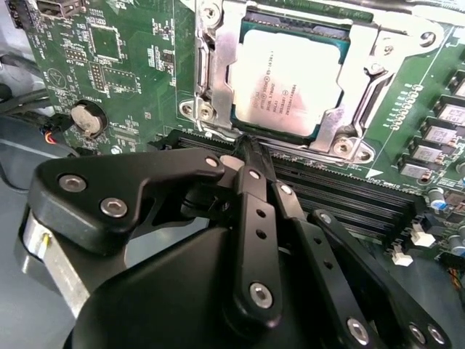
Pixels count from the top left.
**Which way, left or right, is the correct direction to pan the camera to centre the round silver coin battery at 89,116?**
Left

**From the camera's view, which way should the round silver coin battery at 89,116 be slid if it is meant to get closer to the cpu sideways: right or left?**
Right

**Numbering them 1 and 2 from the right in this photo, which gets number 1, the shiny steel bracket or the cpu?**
The cpu

